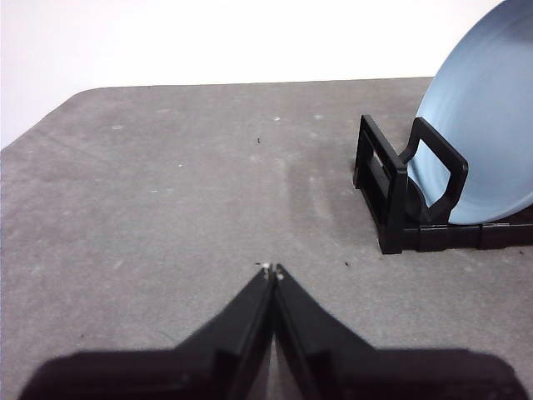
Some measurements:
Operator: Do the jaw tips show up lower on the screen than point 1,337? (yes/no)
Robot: No
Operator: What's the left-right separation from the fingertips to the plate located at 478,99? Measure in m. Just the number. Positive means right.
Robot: 0.195
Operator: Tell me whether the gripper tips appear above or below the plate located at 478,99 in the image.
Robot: Below
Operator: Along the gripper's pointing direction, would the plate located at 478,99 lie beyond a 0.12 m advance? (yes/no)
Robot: Yes
